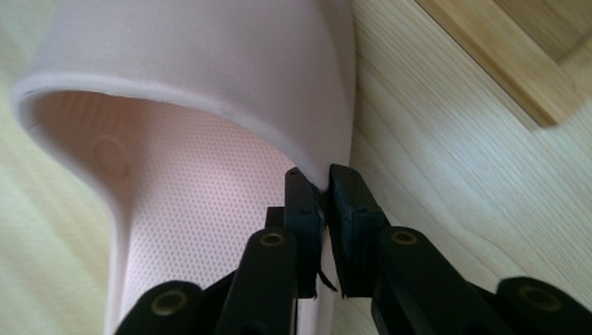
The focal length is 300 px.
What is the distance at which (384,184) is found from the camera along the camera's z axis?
0.15 meters

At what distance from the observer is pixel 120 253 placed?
143 millimetres

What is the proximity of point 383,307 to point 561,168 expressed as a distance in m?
0.14

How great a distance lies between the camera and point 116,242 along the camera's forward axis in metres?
0.14

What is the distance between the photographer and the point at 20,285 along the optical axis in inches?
6.23

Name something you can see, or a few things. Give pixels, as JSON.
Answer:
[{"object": "strap", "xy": [208, 63]}]

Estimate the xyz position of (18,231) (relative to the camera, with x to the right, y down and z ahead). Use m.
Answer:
(-0.146, 0.034, 0.159)

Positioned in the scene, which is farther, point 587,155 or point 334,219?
point 587,155

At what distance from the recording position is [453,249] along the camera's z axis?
0.15m

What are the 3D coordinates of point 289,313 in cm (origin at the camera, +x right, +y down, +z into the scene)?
(-0.1, 2.4, 5.1)

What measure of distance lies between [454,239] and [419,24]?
0.366ft

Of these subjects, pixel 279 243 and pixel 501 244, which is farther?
pixel 501 244

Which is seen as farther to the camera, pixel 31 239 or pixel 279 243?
pixel 31 239

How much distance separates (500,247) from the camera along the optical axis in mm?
150

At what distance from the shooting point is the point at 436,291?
0.05m

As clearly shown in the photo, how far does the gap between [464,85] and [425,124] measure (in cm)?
2.9

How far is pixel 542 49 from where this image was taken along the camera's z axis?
14.8 centimetres
